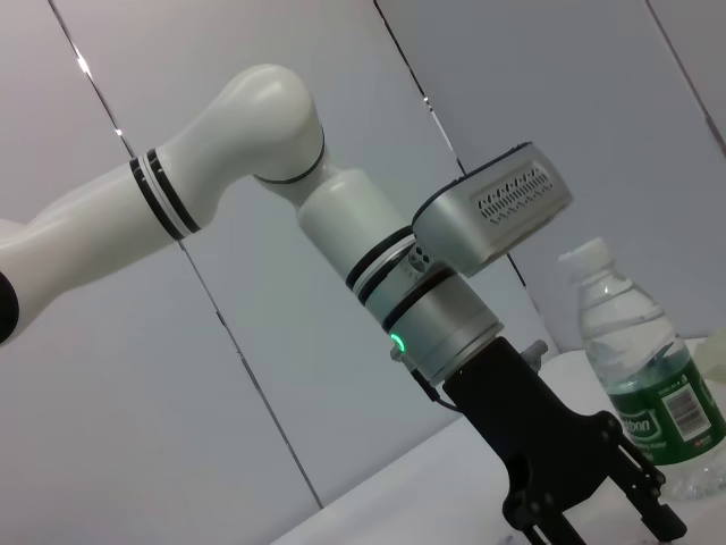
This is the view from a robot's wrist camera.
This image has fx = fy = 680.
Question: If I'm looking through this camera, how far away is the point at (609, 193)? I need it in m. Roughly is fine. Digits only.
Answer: 0.76

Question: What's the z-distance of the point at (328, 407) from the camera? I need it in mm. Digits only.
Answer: 888

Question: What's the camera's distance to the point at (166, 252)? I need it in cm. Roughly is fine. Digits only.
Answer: 86

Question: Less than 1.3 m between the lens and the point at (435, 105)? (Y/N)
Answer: Y

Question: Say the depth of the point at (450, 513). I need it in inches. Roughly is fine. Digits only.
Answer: 25

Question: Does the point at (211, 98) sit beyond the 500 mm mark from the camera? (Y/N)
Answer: Y

